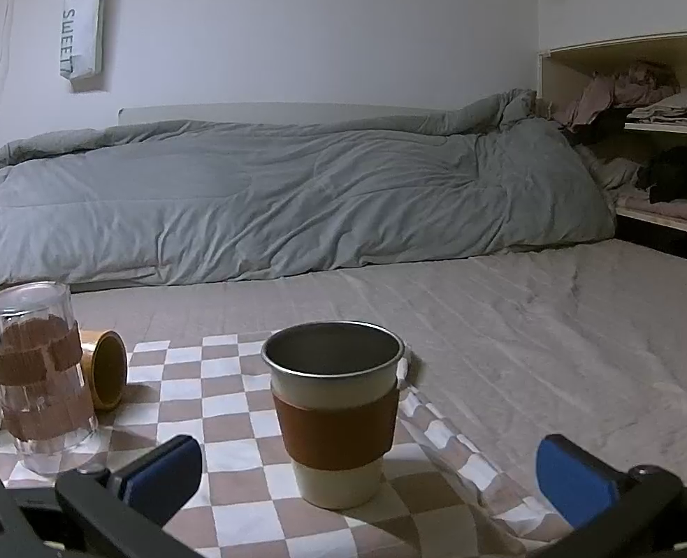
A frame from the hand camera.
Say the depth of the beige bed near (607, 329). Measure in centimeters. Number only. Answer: 76.4
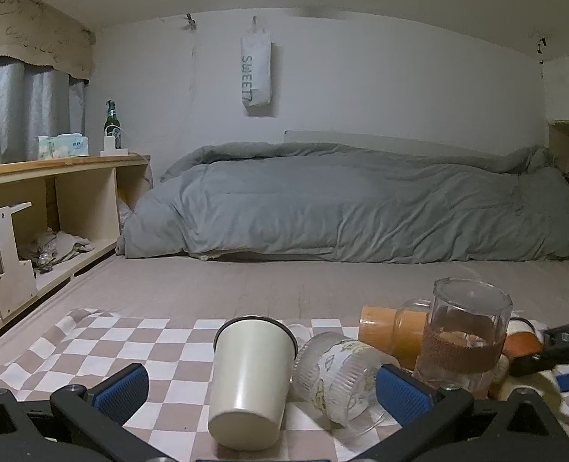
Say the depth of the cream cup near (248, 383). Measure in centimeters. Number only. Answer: 24.3
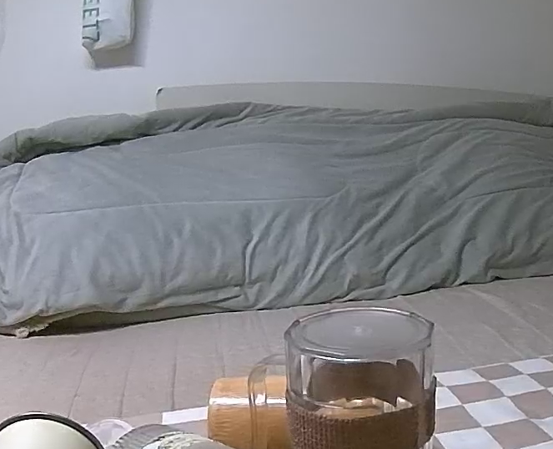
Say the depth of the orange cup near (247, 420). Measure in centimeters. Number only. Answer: 34.9
